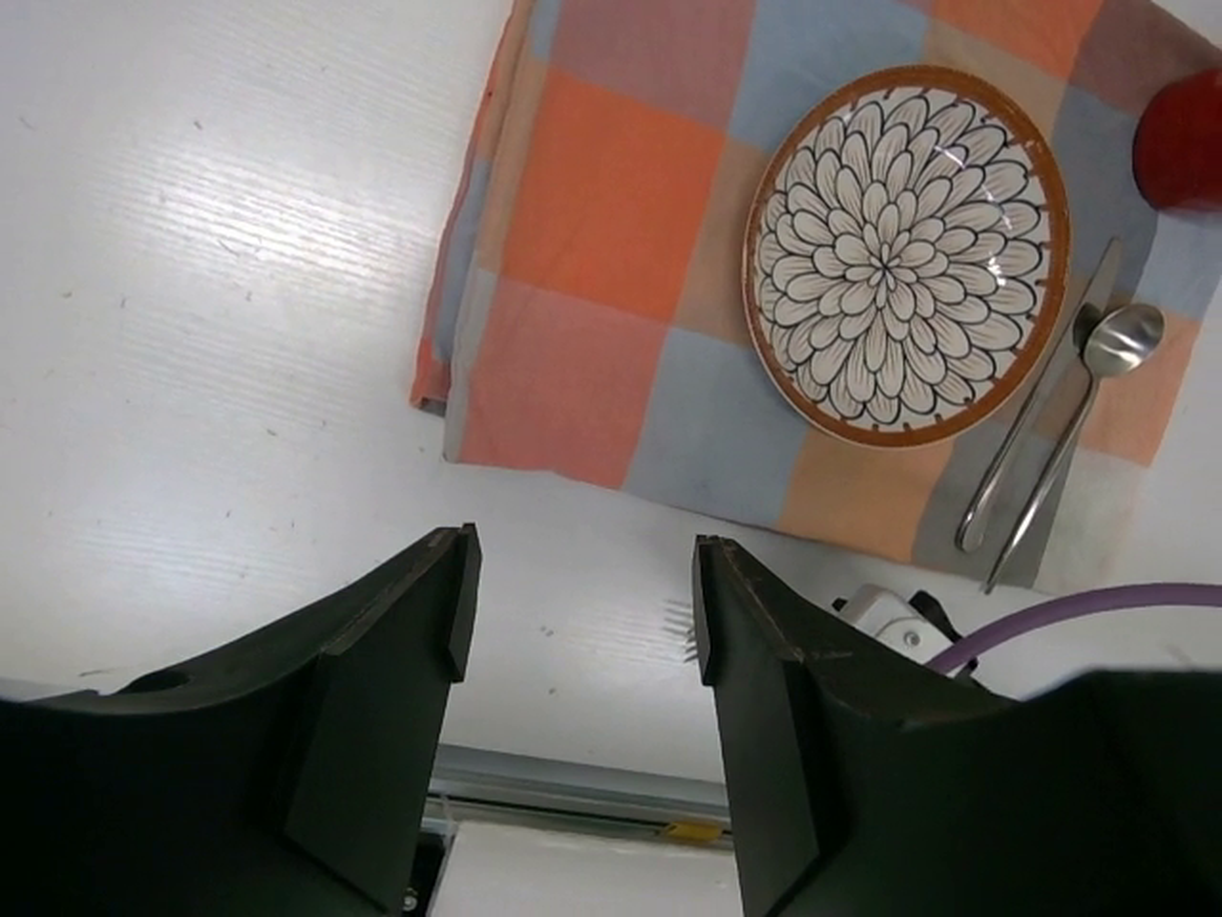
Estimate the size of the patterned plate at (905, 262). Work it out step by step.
Real size ≈ 20.4 cm
Edge pixels: (906, 67), (906, 446)
Apparent size = 446 − 67 = 379 px
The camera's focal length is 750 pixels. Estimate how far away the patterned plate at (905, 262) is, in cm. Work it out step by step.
Depth = focal length × real size ÷ apparent size = 750 × 20.4 ÷ 379 = 40.4 cm
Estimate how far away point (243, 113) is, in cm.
35.4
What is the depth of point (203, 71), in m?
0.346
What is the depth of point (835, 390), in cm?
44.0
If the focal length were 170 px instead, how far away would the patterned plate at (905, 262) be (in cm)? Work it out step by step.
Depth = focal length × real size ÷ apparent size = 170 × 20.4 ÷ 379 = 9.2 cm
